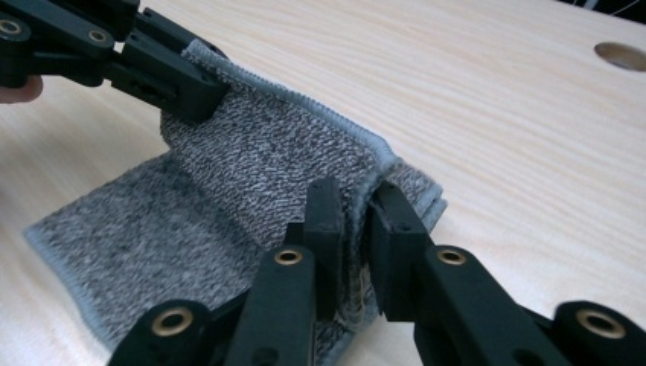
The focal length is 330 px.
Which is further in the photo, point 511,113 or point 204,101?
point 511,113

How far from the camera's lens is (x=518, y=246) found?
0.543 feet

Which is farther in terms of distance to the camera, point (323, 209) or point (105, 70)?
point (105, 70)

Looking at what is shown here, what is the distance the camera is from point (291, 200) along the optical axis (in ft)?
0.322

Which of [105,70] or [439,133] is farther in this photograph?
[439,133]

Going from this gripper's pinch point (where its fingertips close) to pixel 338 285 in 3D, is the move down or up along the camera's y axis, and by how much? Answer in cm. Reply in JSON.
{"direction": "down", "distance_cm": 1.7}

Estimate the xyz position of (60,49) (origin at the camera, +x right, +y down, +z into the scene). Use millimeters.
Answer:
(-88, -45, 110)

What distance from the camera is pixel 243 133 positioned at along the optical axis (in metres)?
0.115

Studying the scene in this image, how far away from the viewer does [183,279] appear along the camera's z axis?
124 millimetres

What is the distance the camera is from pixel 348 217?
3.56 inches

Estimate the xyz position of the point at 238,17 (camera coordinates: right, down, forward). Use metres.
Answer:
(-0.079, -0.156, 0.311)

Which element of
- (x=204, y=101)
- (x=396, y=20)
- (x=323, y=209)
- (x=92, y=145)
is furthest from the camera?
(x=396, y=20)

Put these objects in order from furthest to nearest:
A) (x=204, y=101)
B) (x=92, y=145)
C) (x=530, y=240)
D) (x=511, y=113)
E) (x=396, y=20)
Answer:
1. (x=396, y=20)
2. (x=511, y=113)
3. (x=92, y=145)
4. (x=530, y=240)
5. (x=204, y=101)

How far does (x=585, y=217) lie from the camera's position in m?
0.178

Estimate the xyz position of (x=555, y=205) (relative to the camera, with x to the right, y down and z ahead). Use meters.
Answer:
(0.130, 0.013, 0.183)

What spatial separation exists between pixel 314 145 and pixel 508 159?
0.158m

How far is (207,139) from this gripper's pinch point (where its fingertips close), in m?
0.056

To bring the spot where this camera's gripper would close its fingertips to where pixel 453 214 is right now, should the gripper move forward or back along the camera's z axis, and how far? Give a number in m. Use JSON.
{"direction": "forward", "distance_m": 0.064}

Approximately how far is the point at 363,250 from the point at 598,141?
22.0 centimetres

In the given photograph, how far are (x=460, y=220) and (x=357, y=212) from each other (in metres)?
0.107

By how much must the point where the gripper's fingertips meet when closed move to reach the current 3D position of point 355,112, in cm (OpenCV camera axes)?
(1.4, -5.5, 11.5)

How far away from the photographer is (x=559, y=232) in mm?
172

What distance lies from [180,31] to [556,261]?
204mm

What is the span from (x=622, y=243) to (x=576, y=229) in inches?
0.84

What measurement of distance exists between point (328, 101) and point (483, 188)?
116mm

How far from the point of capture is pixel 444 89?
0.249 meters

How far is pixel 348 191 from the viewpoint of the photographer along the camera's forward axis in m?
0.093
